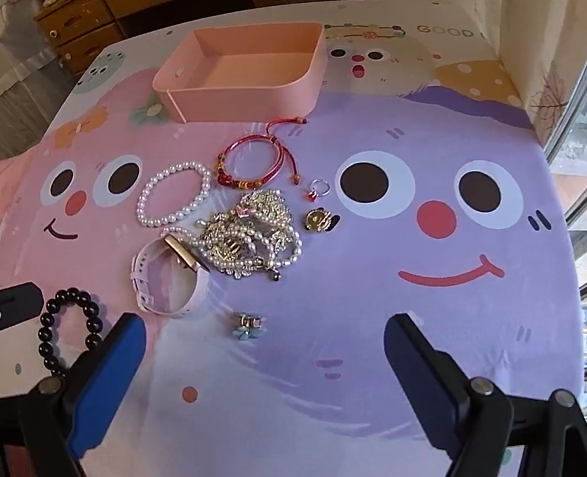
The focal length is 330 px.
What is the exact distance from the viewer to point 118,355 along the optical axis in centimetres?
8.9

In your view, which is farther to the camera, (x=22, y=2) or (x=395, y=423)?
(x=22, y=2)

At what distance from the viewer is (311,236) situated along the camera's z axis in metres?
0.253

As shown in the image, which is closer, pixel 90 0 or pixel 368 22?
pixel 368 22

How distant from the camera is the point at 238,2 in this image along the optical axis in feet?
2.684

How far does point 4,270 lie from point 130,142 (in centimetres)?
23.7

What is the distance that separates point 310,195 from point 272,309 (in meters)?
0.094

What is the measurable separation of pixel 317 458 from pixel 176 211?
23.3 centimetres

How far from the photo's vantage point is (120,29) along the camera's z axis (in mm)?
876

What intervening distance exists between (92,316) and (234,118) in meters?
0.235

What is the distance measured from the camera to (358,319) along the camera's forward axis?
22.0 cm

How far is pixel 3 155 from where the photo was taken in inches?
49.20

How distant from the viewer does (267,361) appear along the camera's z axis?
21.7cm

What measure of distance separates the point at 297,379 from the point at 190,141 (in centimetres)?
25.1

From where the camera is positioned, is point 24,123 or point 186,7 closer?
point 186,7

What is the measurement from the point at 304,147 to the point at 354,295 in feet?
0.466

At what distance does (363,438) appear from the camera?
0.603 feet

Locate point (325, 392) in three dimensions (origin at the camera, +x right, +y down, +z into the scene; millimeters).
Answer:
(22, 102, 202)

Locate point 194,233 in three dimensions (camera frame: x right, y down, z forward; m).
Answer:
(-0.083, -0.004, 0.270)

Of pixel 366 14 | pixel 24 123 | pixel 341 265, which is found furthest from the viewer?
pixel 24 123

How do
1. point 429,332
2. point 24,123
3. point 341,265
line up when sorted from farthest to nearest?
point 24,123 → point 341,265 → point 429,332

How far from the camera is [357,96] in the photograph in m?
0.312

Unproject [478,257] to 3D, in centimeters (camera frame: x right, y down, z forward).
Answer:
(14.0, 1.6, 22.2)
